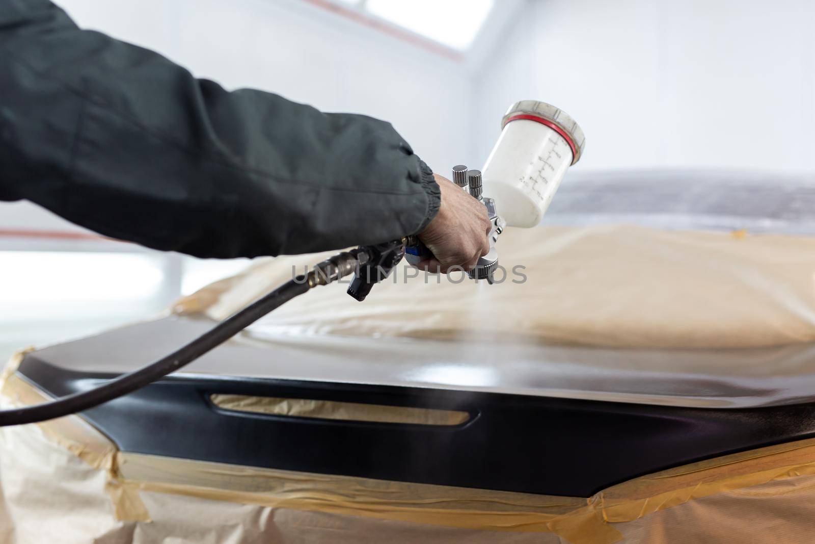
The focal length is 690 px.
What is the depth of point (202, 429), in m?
0.734
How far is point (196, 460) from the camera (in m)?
0.739
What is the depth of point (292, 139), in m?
0.506
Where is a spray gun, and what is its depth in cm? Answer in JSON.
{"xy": [506, 180], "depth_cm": 71.1}
